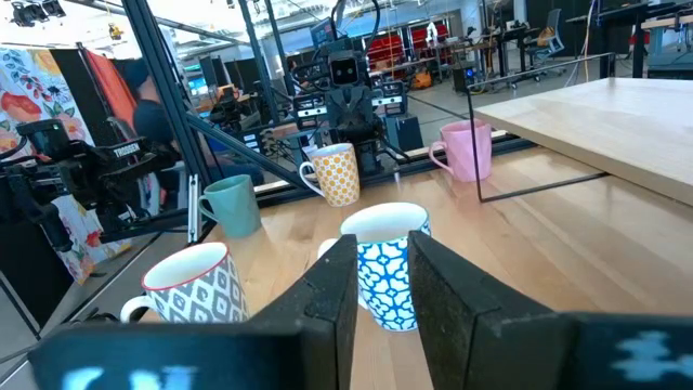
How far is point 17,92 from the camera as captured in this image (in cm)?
226.8

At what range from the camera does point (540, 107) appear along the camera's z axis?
1.363ft

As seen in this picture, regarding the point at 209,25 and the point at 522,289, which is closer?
the point at 522,289

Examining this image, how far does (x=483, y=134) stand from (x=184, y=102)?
1.895 ft

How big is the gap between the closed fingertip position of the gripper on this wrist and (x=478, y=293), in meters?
0.045

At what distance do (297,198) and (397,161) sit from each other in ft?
0.777

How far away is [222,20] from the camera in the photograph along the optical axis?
4.073 meters

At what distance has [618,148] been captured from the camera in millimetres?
253

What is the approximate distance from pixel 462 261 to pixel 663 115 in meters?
0.330

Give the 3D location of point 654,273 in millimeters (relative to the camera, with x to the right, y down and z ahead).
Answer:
(292, 74, 330)

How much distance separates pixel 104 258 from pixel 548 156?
330.3 cm

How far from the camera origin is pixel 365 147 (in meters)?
0.735

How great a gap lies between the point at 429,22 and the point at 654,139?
16.663 feet

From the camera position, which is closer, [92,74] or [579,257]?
[579,257]

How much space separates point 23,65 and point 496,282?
330.6cm

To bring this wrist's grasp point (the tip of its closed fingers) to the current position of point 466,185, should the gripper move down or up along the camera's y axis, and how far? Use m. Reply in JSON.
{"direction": "up", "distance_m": 0.035}

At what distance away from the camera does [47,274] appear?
7.513 ft

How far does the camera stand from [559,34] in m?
4.278

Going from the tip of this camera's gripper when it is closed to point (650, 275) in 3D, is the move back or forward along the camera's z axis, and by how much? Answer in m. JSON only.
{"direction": "forward", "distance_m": 0.221}

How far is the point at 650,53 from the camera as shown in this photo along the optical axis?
3.194 metres

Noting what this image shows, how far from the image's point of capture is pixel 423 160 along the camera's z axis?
2.525 ft

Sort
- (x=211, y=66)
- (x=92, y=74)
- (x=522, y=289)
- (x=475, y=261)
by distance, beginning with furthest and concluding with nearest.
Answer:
(x=211, y=66) → (x=92, y=74) → (x=475, y=261) → (x=522, y=289)

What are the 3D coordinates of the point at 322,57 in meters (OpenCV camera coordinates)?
(-0.041, -0.240, 0.618)

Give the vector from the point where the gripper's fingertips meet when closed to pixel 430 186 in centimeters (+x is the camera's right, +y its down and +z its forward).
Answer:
(14.8, -3.4, 55.3)

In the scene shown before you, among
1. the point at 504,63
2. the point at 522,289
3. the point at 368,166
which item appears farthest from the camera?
the point at 504,63

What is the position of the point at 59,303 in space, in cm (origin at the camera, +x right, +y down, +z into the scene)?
(-188.9, 71.7, 230.1)

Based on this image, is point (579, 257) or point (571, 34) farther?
point (571, 34)
